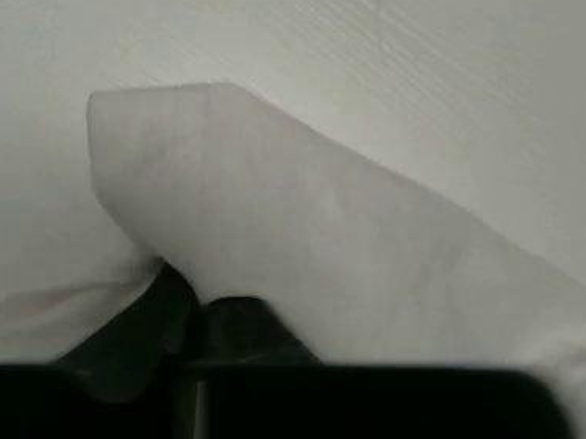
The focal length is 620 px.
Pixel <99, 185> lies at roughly 30.9 cm from the camera.
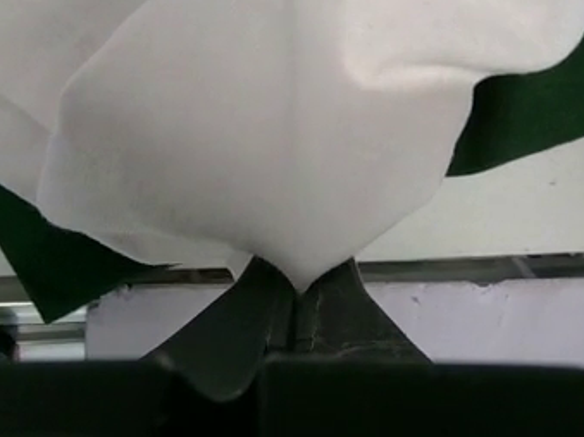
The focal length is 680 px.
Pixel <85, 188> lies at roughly 16.2 cm from the camera.
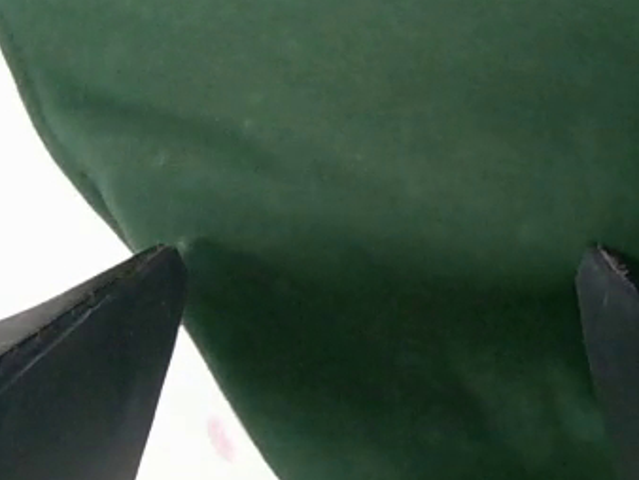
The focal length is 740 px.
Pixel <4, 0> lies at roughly 16.2 cm from the camera.
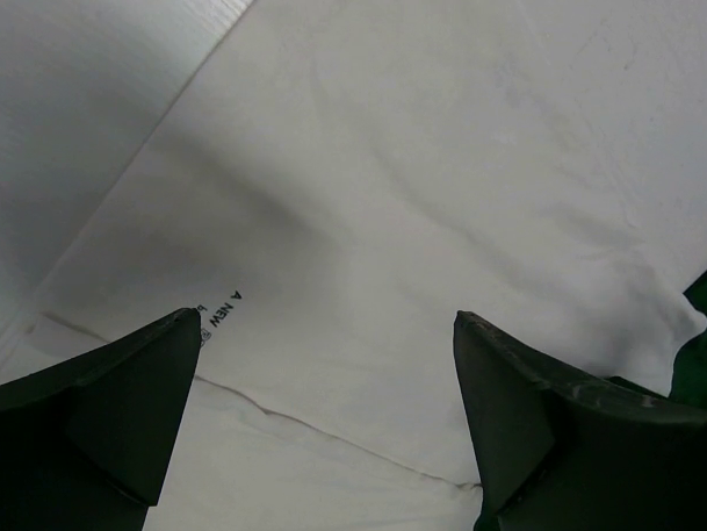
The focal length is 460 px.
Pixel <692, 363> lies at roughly 40.1 cm from the camera.
